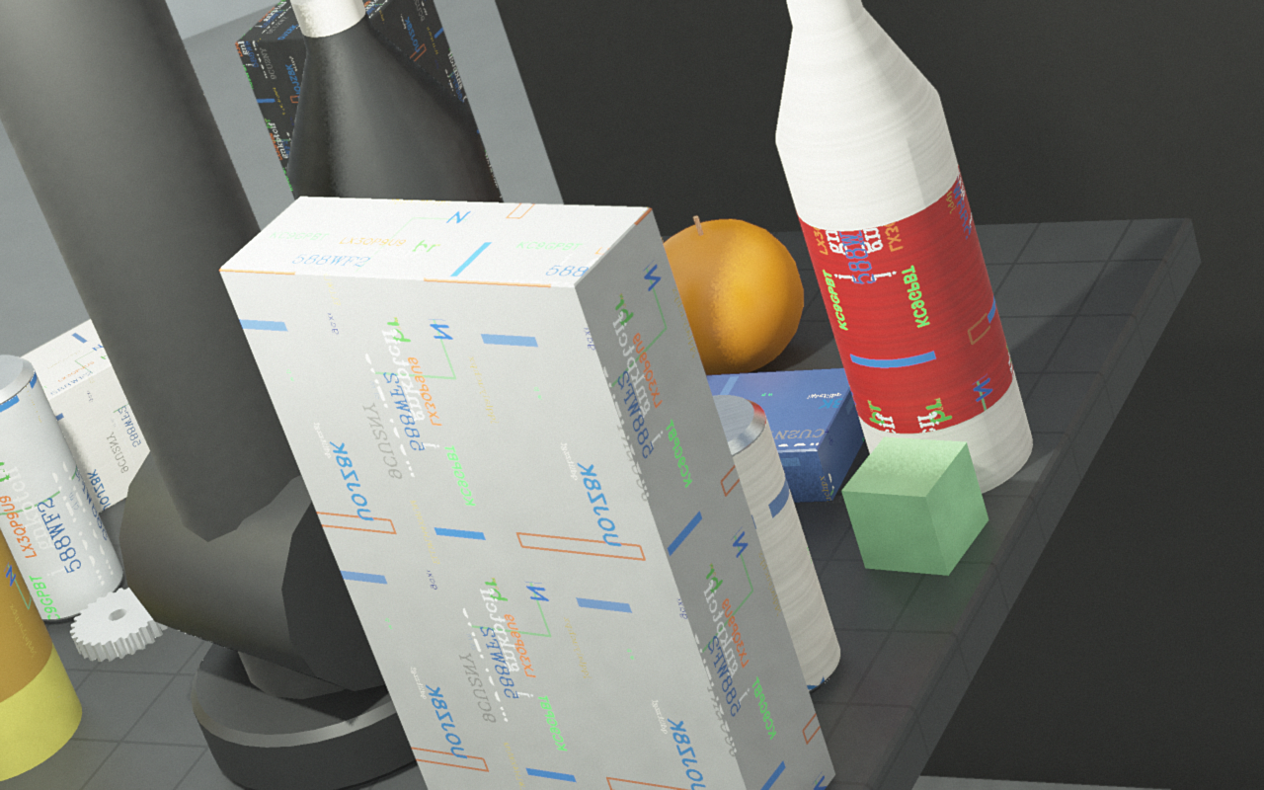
Input: How far is the box at x=528, y=494 from me, looking through this camera, in centimetres? No need to be exact.
Output: 132 centimetres
Input: How far is the gear at x=114, y=627 from me, looking through this camera, in centimetres? No need to be exact.
Output: 167 centimetres
Input: How far is the surface at x=822, y=588 from me, looking through this camera, in centimetres? No need to be exact.
Output: 153 centimetres
Input: How far is the cube at x=915, y=506 from me, looking through this camera, in centimetres? No need to be exact.
Output: 150 centimetres
